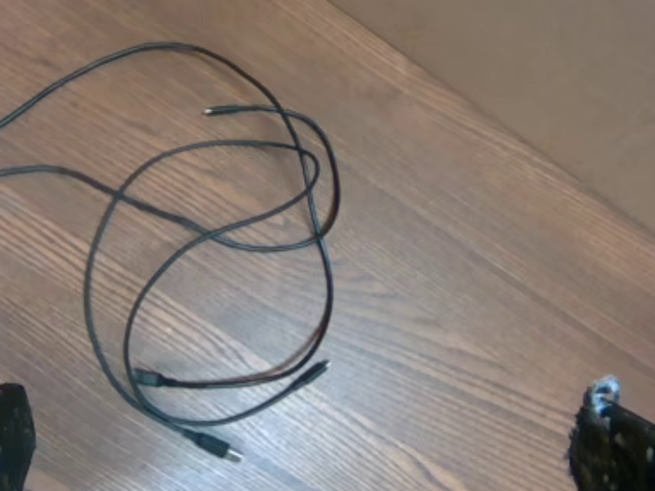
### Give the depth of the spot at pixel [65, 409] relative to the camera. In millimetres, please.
Looks like 436mm.

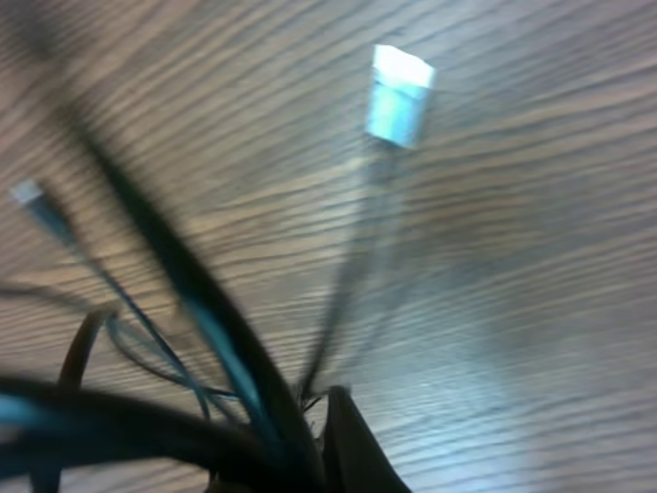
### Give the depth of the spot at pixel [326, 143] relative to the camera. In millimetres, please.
Looks like 248mm.

